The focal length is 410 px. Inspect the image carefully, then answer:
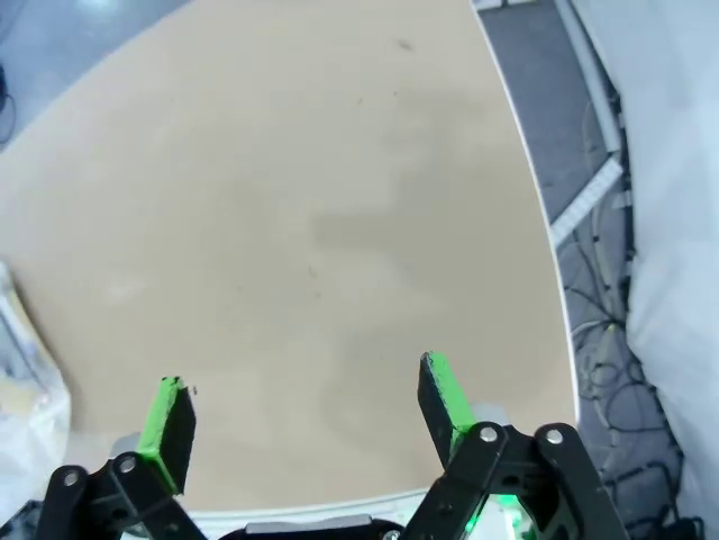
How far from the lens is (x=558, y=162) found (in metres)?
1.152

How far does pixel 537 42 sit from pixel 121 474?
1415mm

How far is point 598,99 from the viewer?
3.497 feet

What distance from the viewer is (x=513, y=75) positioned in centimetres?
111.1

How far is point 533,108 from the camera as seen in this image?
1123 mm

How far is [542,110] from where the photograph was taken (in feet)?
3.668

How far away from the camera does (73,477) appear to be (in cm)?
7.9

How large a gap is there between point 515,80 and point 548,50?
0.167 m

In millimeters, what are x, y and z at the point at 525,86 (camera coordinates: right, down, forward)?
(520, -605, 1111)

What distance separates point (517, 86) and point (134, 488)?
134.4 centimetres

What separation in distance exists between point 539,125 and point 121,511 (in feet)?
4.388

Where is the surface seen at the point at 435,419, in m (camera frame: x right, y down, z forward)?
(0.024, 0.044, 0.121)

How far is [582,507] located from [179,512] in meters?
0.088

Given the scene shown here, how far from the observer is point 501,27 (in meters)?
1.076

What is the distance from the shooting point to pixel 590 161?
3.709 ft

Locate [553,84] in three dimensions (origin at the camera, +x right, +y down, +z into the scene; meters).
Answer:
(0.613, -0.612, 1.087)

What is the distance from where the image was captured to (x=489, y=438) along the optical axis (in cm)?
9.4

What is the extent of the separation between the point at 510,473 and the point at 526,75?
1.317 meters
